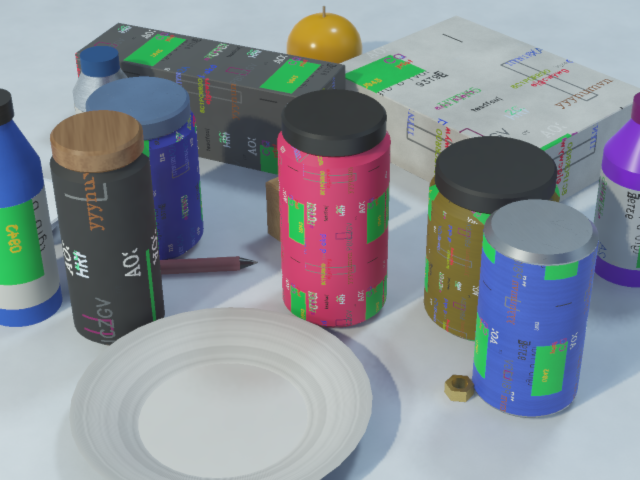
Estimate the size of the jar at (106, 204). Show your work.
Actual size ≈ 14.7 cm
Edges: (92, 111), (126, 334)
Size in the image = √((126 - 92)² + (334 - 111)²) = 226 px
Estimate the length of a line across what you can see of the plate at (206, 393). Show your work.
Actual size ≈ 18.1 cm
Edges: (73, 393), (371, 393)
Size in the image = 371 - 73 = 298 px
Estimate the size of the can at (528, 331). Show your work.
Actual size ≈ 13.3 cm
Edges: (518, 416), (545, 200)
Size in the image = √((545 - 518)² + (416 - 200)²) = 218 px
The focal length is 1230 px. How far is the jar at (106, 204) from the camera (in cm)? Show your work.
Depth = focal length · actual size / size in the image = 1230 · 14.7 / 226 = 80.0 cm
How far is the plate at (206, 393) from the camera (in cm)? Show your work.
Depth = focal length · actual size / size in the image = 1230 · 18.1 / 298 = 74.7 cm
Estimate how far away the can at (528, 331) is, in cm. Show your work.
Depth = focal length · actual size / size in the image = 1230 · 13.3 / 218 = 75.0 cm
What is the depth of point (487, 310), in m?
0.725
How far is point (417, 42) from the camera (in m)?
1.069
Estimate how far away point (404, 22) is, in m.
1.246
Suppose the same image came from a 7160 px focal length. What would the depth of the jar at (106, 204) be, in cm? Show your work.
Depth = focal length · actual size / size in the image = 7160 · 14.7 / 226 = 465.7 cm
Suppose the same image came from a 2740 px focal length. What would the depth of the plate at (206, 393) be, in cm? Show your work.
Depth = focal length · actual size / size in the image = 2740 · 18.1 / 298 = 166.4 cm
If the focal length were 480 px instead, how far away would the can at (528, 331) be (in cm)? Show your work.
Depth = focal length · actual size / size in the image = 480 · 13.3 / 218 = 29.3 cm
